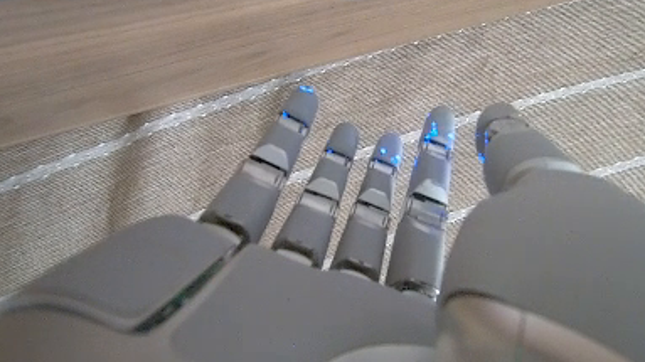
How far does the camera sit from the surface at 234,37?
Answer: 31.3 cm
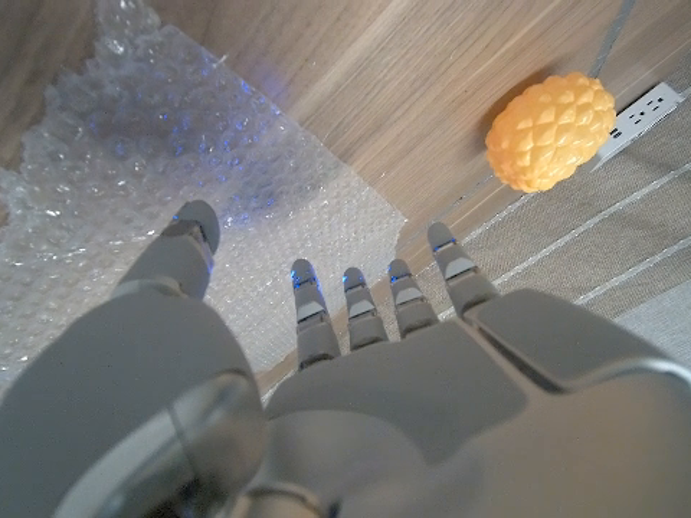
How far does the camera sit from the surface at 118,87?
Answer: 12.4 cm
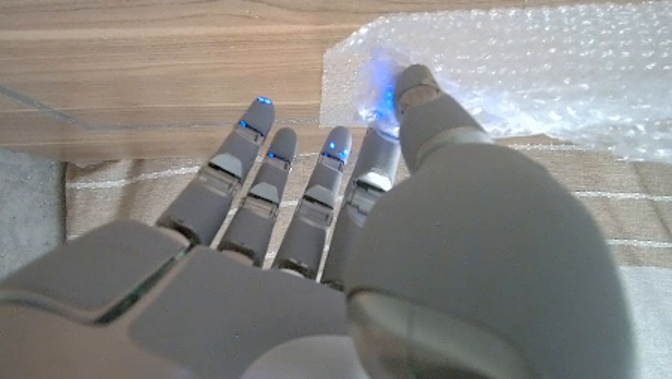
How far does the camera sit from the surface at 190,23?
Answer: 25.5 cm
